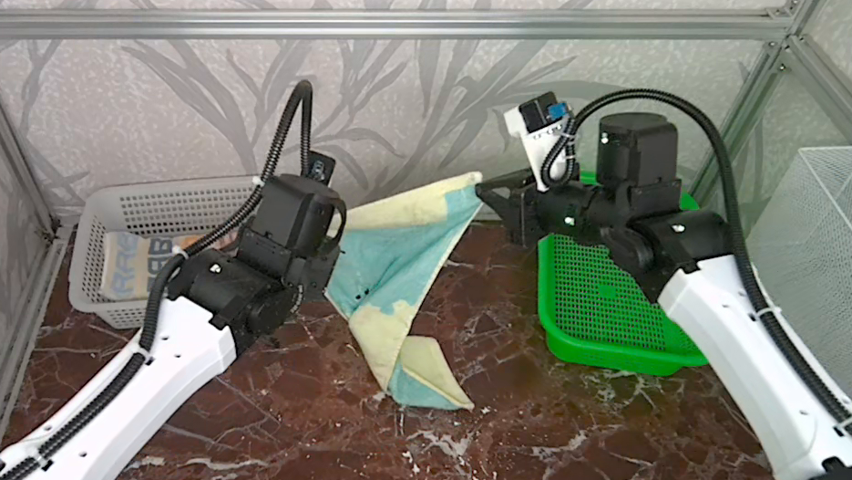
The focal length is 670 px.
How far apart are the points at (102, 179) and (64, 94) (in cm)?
17.9
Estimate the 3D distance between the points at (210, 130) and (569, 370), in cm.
70.3
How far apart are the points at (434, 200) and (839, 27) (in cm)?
63.6
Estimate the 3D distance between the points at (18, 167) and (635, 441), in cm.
107.6
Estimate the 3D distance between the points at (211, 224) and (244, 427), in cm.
39.5
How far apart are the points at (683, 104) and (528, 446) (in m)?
0.522
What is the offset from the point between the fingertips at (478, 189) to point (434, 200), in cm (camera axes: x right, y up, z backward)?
-5.2, -1.3, 0.0
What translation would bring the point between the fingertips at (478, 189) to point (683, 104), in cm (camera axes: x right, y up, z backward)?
16.1, 5.9, 15.4
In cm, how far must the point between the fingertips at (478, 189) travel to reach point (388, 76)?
36.1
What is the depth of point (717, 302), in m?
0.523
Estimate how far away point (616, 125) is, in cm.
60.1
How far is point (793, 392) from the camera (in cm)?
47.5
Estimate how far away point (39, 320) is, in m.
1.112
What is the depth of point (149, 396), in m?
0.482
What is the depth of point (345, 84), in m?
1.077
